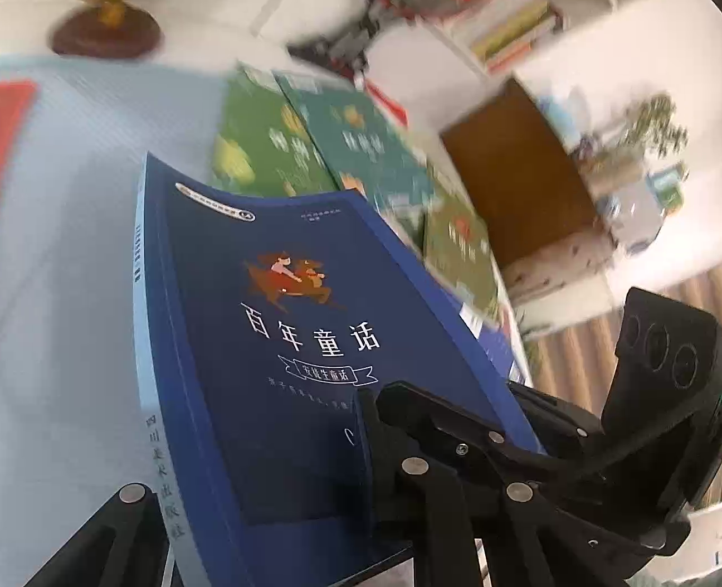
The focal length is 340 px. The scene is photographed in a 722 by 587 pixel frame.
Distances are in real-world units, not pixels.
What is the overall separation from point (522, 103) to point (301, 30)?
49.0 cm

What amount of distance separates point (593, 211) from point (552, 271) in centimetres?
43.3

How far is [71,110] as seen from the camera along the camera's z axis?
0.17 m

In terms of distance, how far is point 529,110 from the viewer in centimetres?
61.1

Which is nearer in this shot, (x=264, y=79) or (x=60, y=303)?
(x=60, y=303)

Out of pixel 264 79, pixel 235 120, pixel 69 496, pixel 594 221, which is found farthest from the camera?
pixel 594 221

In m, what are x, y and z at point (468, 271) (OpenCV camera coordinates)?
(0.145, -0.031, 0.449)

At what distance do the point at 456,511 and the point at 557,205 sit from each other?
689 mm

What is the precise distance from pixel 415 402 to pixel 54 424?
0.18 meters

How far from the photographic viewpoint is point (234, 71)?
333 millimetres

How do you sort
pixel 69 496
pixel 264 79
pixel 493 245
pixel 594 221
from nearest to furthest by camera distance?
pixel 69 496
pixel 264 79
pixel 594 221
pixel 493 245

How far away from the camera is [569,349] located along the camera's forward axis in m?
1.68

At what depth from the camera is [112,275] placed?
0.553ft

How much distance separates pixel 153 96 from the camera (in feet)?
0.78

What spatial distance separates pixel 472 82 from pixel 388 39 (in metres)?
0.25

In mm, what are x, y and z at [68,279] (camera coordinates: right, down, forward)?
(-169, -12, 147)

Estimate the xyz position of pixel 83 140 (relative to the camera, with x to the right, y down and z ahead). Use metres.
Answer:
(-0.201, -0.120, 0.175)

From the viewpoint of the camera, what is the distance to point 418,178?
17.11 inches

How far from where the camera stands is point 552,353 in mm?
1755

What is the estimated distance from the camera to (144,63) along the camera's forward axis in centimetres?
24.2

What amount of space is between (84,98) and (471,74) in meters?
0.70

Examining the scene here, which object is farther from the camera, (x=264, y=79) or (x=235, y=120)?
(x=264, y=79)

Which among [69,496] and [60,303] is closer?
[69,496]
